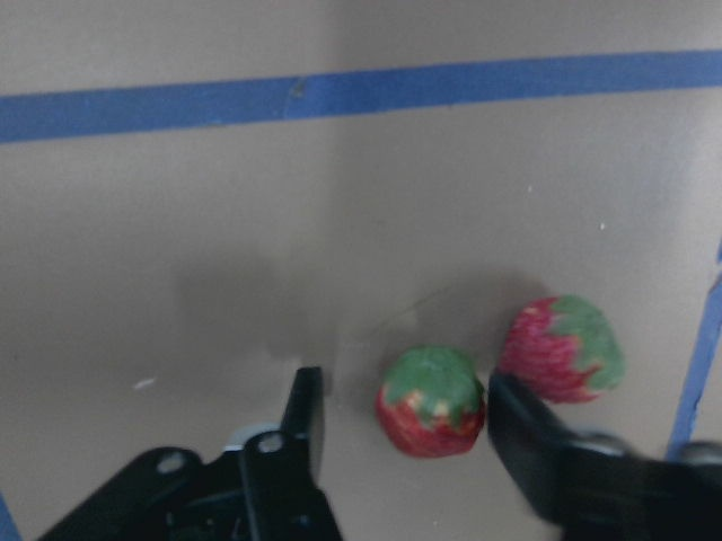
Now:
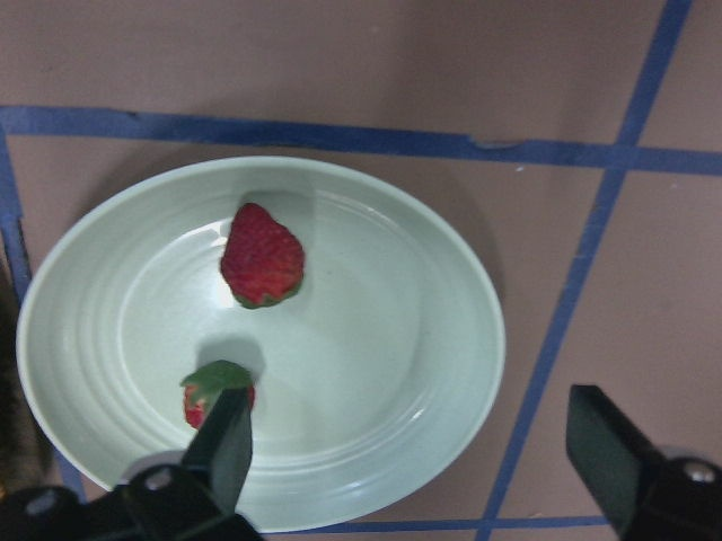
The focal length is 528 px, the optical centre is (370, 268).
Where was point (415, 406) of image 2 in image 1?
out of view
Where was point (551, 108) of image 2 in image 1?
out of view
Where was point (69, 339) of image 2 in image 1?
out of view
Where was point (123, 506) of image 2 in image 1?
on the gripper
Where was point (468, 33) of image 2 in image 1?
out of view
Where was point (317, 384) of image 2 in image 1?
out of view
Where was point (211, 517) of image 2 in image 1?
on the gripper
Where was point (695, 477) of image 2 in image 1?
on the gripper
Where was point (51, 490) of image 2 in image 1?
on the gripper
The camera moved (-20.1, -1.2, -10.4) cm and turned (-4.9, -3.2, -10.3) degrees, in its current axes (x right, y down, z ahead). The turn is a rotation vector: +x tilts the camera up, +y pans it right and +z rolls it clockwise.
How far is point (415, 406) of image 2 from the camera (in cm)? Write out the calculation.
Match in image 1: out of view, so can't triangulate
Depth: about 25.6 cm
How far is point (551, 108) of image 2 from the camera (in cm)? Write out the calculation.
Match in image 1: out of view, so can't triangulate
Depth: about 20.1 cm
